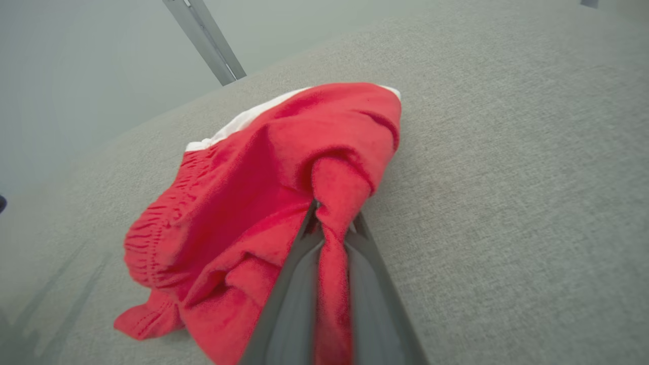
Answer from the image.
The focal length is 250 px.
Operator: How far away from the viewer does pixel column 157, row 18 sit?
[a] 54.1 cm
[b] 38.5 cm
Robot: a
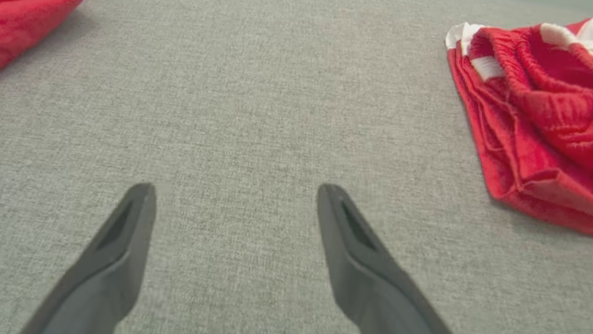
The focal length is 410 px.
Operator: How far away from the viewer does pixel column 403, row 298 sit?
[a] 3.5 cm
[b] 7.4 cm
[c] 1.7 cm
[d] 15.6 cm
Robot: b
